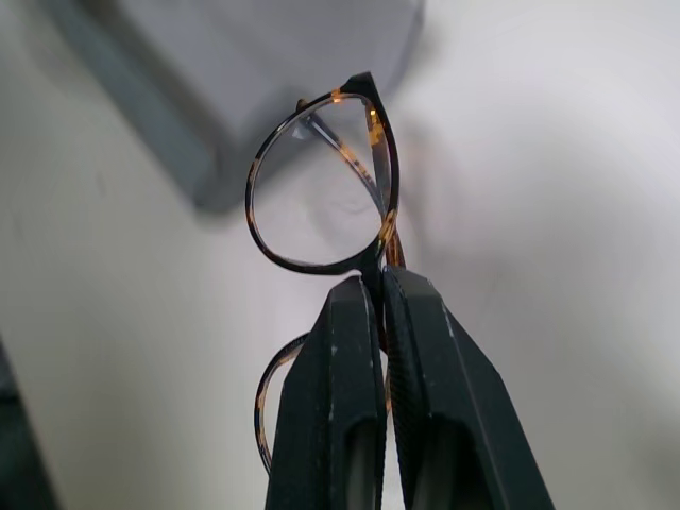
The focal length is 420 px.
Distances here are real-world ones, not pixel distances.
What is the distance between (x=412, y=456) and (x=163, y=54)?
21.6 centimetres

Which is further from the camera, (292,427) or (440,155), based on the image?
(440,155)

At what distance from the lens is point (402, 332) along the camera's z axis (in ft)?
0.23

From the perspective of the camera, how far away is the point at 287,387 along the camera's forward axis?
0.213 feet

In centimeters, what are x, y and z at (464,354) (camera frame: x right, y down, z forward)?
(2.1, 1.6, 6.8)

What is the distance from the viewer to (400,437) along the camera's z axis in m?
0.07

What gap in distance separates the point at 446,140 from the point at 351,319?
0.389 feet

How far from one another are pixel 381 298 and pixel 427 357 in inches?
1.10

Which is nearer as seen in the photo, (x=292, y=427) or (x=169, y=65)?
(x=292, y=427)

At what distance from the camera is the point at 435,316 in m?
0.07

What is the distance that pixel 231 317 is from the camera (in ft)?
0.51

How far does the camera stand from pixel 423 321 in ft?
0.23

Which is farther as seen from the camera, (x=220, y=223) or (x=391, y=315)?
(x=220, y=223)

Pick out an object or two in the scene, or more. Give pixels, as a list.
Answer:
- glasses (324,191)

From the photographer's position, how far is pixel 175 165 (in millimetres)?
180

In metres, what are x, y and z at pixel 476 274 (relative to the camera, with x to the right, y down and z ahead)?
(0.050, 0.007, 0.148)

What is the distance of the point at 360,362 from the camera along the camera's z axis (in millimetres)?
65

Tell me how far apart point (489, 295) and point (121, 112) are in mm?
183
